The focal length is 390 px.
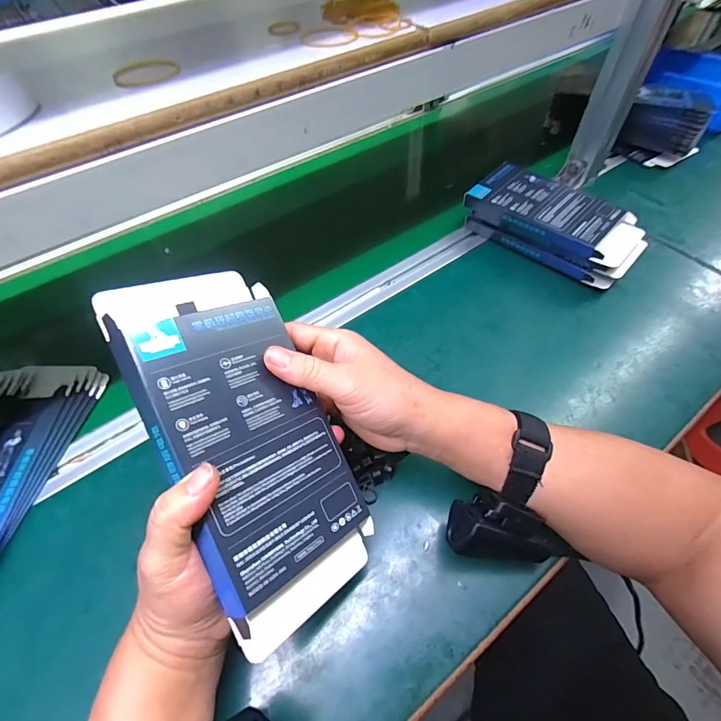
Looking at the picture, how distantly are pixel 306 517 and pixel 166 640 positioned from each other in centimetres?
9.3

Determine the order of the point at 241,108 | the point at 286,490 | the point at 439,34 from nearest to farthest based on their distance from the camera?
1. the point at 286,490
2. the point at 241,108
3. the point at 439,34

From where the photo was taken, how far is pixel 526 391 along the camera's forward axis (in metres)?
0.39

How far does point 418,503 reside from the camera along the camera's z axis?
1.068ft

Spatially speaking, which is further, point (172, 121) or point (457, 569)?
point (457, 569)

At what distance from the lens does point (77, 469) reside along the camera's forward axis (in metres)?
0.36

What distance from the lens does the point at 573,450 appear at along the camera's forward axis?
0.27m

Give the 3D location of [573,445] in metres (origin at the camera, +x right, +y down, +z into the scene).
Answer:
(0.148, 0.059, 0.268)

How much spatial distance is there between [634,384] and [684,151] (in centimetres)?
42.0

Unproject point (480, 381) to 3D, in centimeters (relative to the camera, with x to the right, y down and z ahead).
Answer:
(12.1, 2.2, 39.1)

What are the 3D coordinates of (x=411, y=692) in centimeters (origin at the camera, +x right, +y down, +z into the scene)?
(3.3, 21.7, 25.3)

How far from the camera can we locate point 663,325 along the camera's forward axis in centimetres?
42.0

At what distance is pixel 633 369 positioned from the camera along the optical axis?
0.39 m

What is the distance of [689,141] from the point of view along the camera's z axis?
0.55 meters

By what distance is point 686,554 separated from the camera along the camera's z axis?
0.794 ft

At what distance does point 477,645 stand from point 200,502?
21.7 centimetres

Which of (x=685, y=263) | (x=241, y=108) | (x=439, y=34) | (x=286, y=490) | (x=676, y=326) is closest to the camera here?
(x=286, y=490)

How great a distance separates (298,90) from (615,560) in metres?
0.41

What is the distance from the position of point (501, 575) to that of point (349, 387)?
7.54 inches

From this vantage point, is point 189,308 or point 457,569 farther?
point 457,569

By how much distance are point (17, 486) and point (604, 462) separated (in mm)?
463

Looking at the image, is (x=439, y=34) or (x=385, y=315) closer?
(x=439, y=34)

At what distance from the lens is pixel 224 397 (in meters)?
0.23
